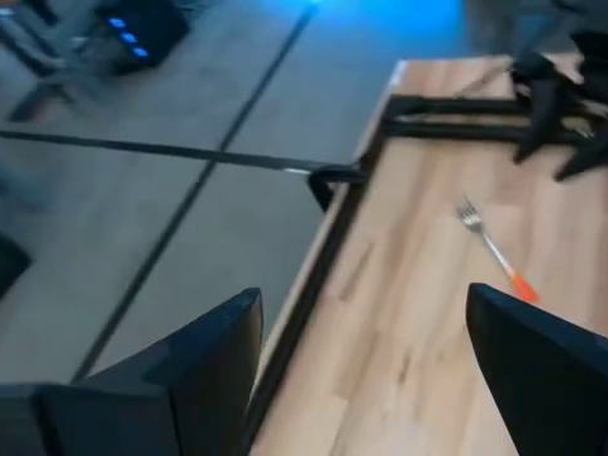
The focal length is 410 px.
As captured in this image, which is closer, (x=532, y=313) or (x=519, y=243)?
(x=532, y=313)

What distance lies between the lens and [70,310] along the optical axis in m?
2.069

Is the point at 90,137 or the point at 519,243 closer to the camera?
the point at 519,243

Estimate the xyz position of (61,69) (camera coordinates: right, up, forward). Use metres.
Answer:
(-1.843, 1.212, 3.211)

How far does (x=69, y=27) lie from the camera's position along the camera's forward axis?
9.508ft

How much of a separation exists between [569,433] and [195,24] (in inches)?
149.07

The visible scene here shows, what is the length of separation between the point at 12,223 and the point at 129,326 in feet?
4.961

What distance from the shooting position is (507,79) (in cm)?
63.5

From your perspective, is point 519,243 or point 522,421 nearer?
point 522,421

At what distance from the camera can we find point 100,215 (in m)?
2.406

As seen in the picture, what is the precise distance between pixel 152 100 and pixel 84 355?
1.799 metres

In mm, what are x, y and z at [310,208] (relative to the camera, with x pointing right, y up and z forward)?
(34, 87, 1815)

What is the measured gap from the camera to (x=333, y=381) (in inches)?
19.70

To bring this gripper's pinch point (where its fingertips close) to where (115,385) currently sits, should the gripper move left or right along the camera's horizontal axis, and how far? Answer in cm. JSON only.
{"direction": "left", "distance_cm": 4.3}

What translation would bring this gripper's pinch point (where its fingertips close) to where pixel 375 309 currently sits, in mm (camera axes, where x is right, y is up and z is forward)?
(78, -86, 421)

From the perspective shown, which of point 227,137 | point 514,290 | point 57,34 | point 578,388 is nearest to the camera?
point 578,388

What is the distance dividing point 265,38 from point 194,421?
3047 millimetres

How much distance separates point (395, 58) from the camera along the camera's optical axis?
2.155 m

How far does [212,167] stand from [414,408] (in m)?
1.969

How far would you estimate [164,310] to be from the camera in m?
1.823

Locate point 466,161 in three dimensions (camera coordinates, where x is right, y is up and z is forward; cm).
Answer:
(24.2, 9.9, 59.8)

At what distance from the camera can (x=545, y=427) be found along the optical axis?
72 mm

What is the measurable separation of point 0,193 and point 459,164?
3.279 m

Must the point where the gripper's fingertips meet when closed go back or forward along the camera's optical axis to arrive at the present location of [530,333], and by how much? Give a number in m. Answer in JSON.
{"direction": "back", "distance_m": 0.034}

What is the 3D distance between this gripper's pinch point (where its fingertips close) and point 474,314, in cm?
2.8

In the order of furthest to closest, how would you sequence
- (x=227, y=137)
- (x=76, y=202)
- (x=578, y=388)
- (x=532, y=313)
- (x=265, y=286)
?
(x=76, y=202) → (x=227, y=137) → (x=265, y=286) → (x=532, y=313) → (x=578, y=388)

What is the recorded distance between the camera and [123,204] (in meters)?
2.386
